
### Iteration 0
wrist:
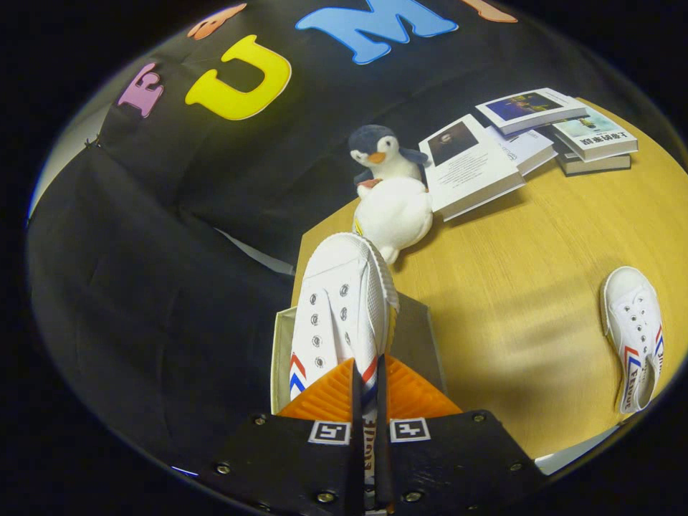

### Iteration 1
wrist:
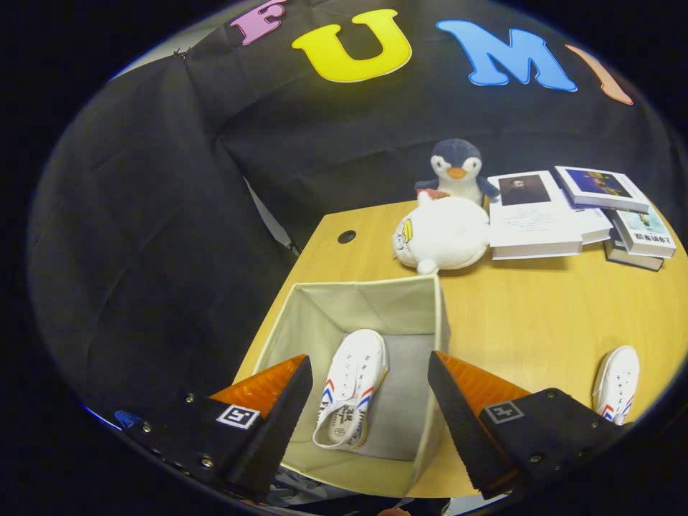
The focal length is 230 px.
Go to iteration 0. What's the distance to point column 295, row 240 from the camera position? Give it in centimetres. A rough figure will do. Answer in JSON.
{"result_cm": 105}

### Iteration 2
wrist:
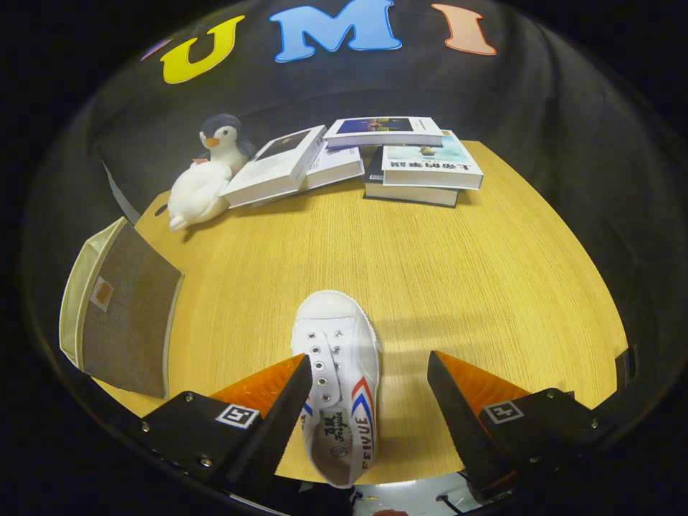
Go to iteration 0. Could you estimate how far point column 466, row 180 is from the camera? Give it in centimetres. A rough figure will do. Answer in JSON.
{"result_cm": 34}

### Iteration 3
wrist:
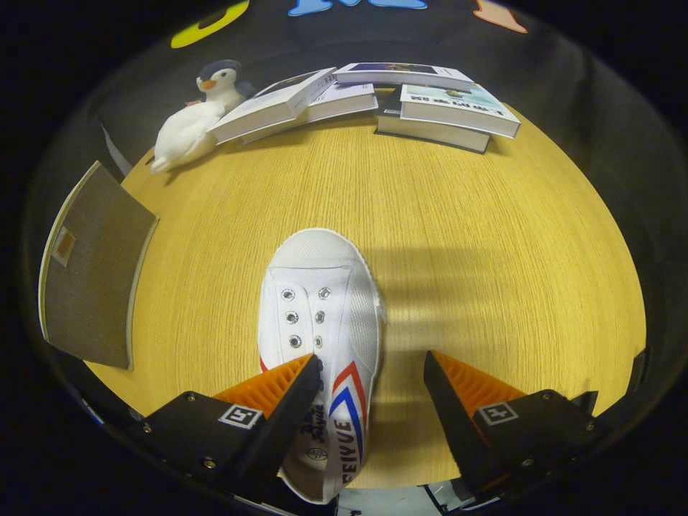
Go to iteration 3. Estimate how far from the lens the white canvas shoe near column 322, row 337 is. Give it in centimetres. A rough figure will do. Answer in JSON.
{"result_cm": 14}
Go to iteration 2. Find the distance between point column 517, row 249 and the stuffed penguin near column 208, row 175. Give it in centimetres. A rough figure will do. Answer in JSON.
{"result_cm": 59}

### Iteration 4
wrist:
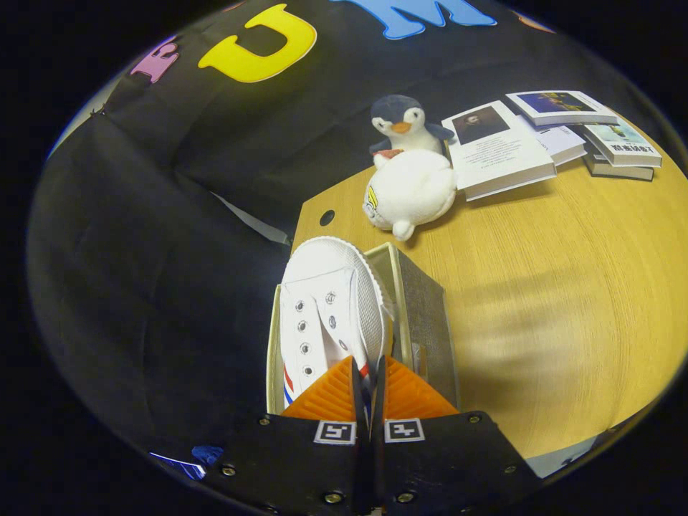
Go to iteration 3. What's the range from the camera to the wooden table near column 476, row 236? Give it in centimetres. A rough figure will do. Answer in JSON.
{"result_cm": 21}

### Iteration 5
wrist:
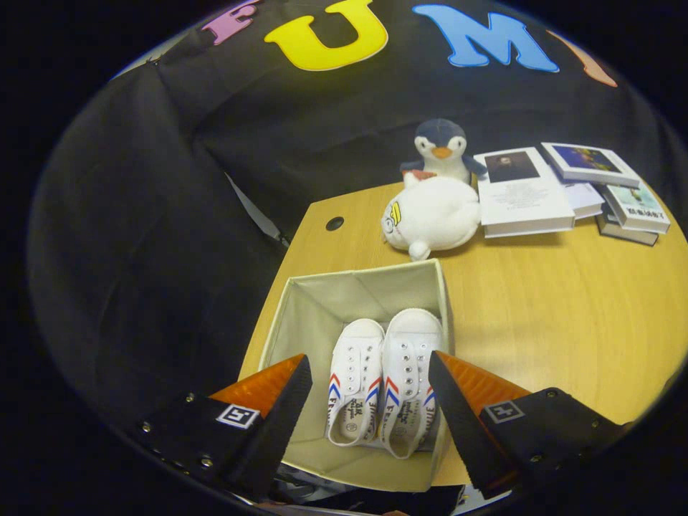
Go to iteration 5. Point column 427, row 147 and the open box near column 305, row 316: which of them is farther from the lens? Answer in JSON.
{"result": "point column 427, row 147"}
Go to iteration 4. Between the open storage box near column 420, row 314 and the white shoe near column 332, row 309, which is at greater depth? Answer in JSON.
{"result": "open storage box"}
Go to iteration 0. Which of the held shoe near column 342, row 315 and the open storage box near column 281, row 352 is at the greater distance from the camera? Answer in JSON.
{"result": "open storage box"}
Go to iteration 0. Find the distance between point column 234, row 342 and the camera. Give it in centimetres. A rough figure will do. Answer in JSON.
{"result_cm": 80}
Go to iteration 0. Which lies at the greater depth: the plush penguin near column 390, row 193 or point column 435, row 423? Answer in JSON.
{"result": "plush penguin near column 390, row 193"}
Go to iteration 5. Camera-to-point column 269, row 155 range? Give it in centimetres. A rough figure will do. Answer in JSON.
{"result_cm": 75}
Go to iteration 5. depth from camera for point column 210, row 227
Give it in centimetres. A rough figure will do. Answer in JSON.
{"result_cm": 77}
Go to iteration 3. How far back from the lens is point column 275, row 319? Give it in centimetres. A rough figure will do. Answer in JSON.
{"result_cm": 15}
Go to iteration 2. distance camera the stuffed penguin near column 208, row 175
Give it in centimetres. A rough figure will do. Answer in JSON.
{"result_cm": 40}
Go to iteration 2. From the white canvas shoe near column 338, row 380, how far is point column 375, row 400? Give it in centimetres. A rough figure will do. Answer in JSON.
{"result_cm": 4}
